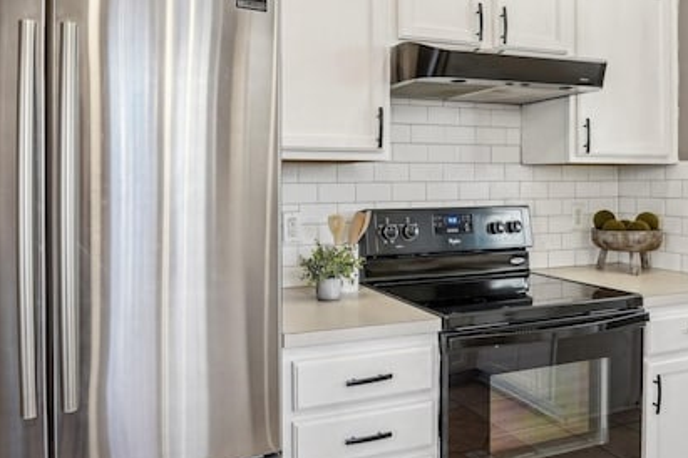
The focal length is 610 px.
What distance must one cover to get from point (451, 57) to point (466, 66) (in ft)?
0.21

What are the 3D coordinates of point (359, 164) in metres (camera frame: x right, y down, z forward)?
(0.06, -0.26, 2.43)

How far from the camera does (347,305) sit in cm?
205

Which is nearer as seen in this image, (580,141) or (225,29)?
(225,29)

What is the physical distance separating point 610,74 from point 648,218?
0.66 m

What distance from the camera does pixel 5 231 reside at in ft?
3.82

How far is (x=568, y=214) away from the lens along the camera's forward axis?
286 centimetres

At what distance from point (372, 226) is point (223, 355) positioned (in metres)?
1.11

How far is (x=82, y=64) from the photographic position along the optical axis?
1.20 m

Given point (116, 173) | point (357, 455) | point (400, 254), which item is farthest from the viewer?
point (400, 254)

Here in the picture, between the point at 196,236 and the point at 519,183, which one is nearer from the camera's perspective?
the point at 196,236

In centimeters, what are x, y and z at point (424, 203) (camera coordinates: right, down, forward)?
(34, -11, 255)

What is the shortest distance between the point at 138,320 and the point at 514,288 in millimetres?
1511

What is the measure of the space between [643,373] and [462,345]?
30.7 inches

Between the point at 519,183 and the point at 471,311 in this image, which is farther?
the point at 519,183

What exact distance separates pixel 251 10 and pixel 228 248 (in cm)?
54

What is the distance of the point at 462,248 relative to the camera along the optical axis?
2.50 metres

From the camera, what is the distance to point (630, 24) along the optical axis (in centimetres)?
254

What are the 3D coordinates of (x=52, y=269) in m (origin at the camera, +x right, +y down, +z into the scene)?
(-0.58, 0.08, 1.20)

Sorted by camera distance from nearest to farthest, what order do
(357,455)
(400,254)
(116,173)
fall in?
(116,173), (357,455), (400,254)

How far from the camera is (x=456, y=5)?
7.28 feet

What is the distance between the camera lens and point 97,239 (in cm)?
123

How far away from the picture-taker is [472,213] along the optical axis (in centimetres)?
253
